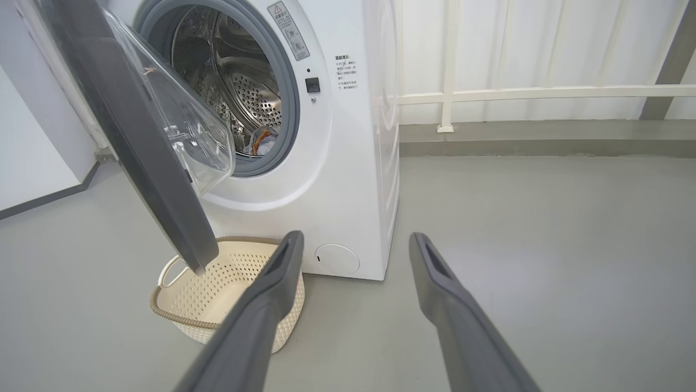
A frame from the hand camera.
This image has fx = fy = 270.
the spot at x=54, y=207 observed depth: 49 inches.
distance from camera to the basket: 25 inches.
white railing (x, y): x=516, y=93
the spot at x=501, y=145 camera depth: 43 inches.
